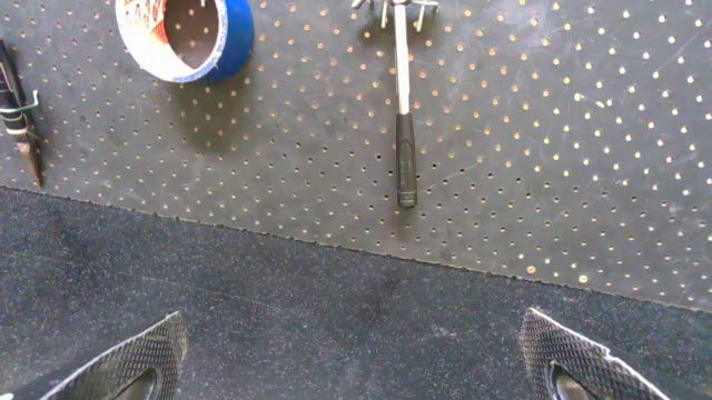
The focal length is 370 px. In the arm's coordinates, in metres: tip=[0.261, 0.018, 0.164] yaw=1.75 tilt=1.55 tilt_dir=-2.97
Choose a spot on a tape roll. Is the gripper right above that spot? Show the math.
Tape roll: pixel (234, 57)
Where the gripper would land: below the image
Error right in the image ≈ -0.106 m
Error up in the image ≈ 0.247 m
Image right, in the arm's axes = (cos(yaw), sin(yaw)) = (cos(1.75), sin(1.75)) = (-0.178, 0.984)
Image up, in the arm's axes = (-sin(yaw), cos(yaw)) = (-0.984, -0.178)
Move = error right × image right + error up × image up = -0.106 × (-0.178, 0.984) + 0.247 × (-0.984, -0.178) = (-0.224, -0.148) m
Target = tip + move = (0.261, 0.018) + (-0.224, -0.148) = (0.037, -0.130) m
Length of the move = √((-0.224)² + (-0.148)²) = 0.268 m
Lined up (within 0.02 m)? 0.268 ≥ 0.02, so no
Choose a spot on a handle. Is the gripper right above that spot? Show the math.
Handle: pixel (404, 118)
Where the gripper would land: below the image
Error right in the image ≈ 0.040 m
Error up in the image ≈ 0.231 m
Image right, in the arm's axes = (cos(yaw), sin(yaw)) = (cos(1.75), sin(1.75)) = (-0.178, 0.984)
Image up, in the arm's axes = (-sin(yaw), cos(yaw)) = (-0.984, -0.178)
Move = error right × image right + error up × image up = 0.040 × (-0.178, 0.984) + 0.231 × (-0.984, -0.178) = (-0.234, -0.002) m
Target = tip + move = (0.261, 0.018) + (-0.234, -0.002) = (0.027, 0.016) m
Length of the move = √((-0.234)² + (-0.002)²) = 0.234 m
Lined up (within 0.02 m)? 0.234 ≥ 0.02, so no
